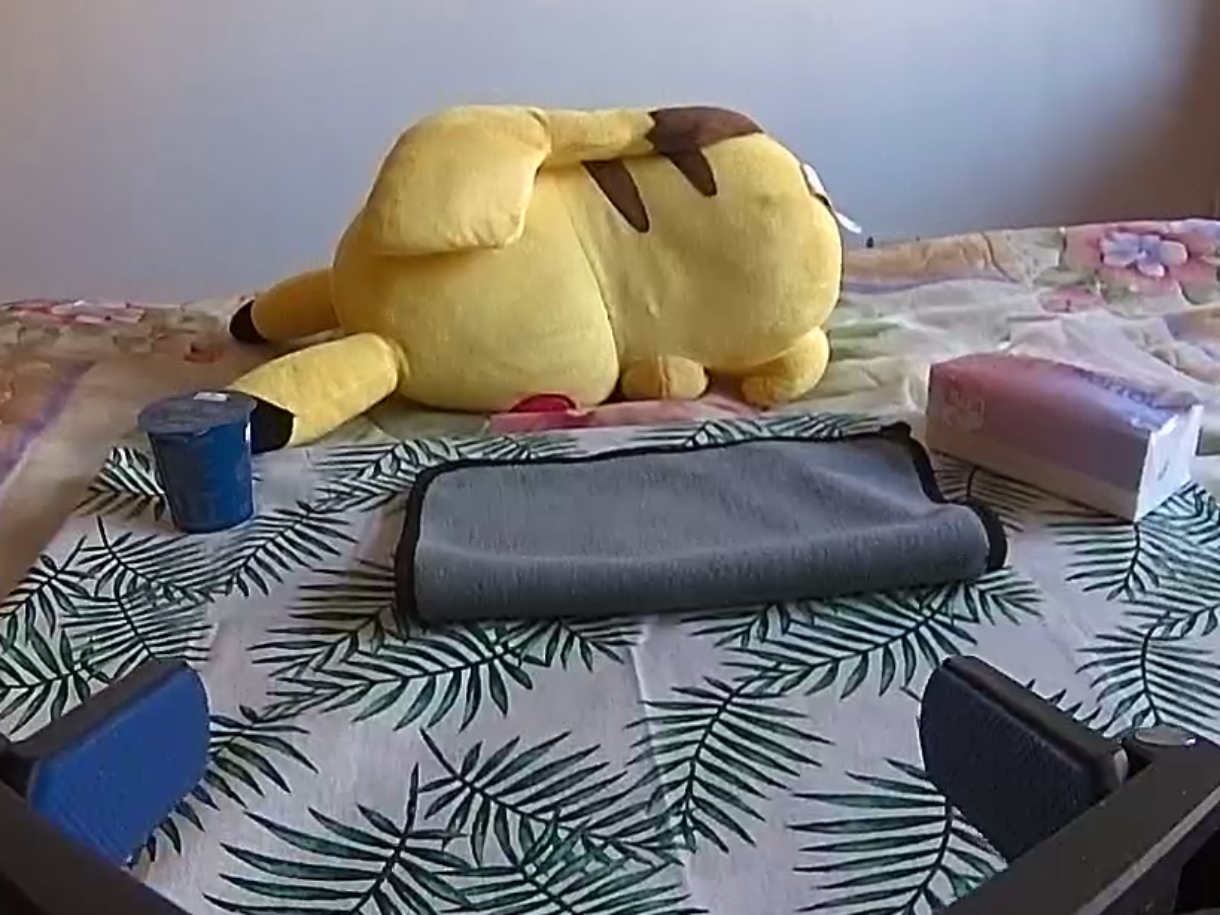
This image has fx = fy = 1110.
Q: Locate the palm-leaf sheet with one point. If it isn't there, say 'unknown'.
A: (501,809)
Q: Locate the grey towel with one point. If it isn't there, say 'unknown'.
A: (694,519)
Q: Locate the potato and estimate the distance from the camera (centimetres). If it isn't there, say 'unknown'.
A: unknown
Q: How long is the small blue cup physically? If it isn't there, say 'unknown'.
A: close to 7.8 cm
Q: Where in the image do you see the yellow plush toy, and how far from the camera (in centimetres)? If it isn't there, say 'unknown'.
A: (593,288), 79.3 cm
